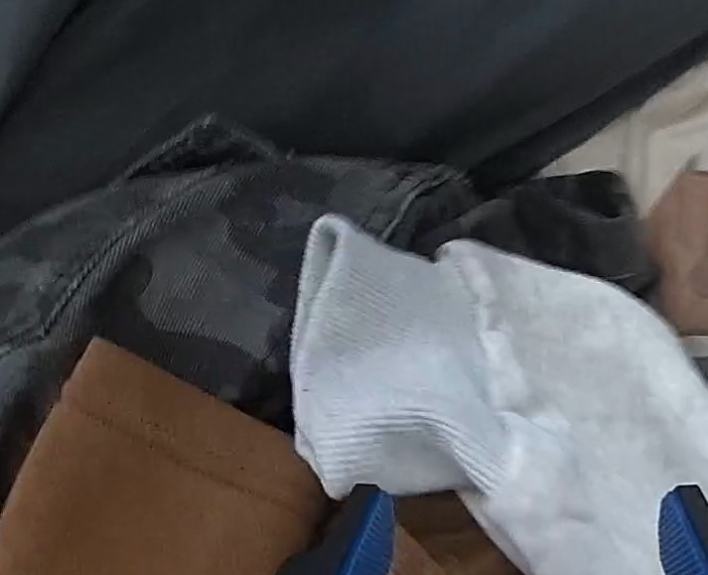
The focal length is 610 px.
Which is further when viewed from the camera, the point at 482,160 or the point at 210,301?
the point at 482,160

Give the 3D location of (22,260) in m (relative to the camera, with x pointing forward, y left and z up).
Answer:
(0.192, 0.118, 0.012)

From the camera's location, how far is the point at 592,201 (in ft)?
0.831

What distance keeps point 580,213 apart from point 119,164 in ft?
0.603

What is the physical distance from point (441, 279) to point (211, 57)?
112mm

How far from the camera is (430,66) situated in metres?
0.227

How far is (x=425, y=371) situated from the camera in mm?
163

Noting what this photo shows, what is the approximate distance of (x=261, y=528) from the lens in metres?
0.151

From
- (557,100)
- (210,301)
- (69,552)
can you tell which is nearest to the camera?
(69,552)

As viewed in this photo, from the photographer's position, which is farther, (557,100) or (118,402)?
(557,100)

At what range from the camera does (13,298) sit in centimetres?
17.9

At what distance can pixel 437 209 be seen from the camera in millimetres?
231

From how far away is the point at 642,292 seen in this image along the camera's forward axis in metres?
0.261

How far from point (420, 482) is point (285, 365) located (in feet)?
0.180

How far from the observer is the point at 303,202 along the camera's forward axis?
216 millimetres

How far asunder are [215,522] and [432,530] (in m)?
0.062

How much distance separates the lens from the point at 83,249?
0.187 metres

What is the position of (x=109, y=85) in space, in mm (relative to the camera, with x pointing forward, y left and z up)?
(196, 89, 70)

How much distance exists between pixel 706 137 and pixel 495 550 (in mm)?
225

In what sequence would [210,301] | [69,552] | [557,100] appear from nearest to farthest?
1. [69,552]
2. [210,301]
3. [557,100]

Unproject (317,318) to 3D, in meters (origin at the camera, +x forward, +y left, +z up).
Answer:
(0.164, 0.010, -0.008)

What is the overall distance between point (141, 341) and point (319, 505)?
73 mm
